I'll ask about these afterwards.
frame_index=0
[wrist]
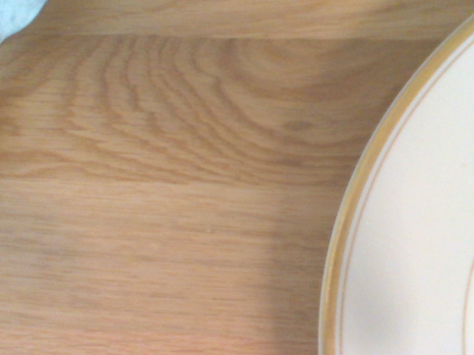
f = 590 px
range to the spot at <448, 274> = 180 mm
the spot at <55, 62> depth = 203 mm
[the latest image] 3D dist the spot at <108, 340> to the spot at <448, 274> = 110 mm
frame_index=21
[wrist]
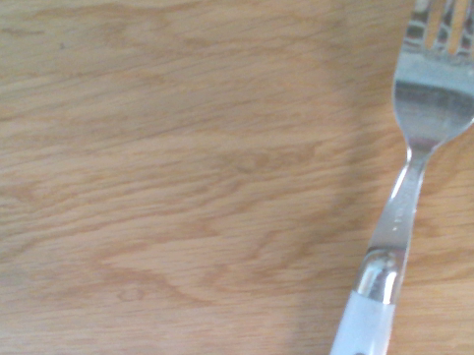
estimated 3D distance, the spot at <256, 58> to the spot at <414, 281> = 89 mm
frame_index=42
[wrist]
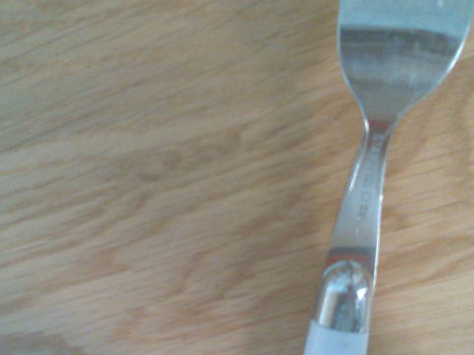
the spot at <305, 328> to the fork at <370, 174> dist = 44 mm
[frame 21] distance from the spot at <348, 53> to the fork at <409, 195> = 51 mm
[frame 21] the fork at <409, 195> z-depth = 179 mm
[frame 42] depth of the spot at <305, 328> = 150 mm
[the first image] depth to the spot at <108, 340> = 198 mm
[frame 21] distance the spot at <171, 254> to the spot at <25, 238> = 53 mm
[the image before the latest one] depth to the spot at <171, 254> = 202 mm
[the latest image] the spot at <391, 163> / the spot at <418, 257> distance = 24 mm
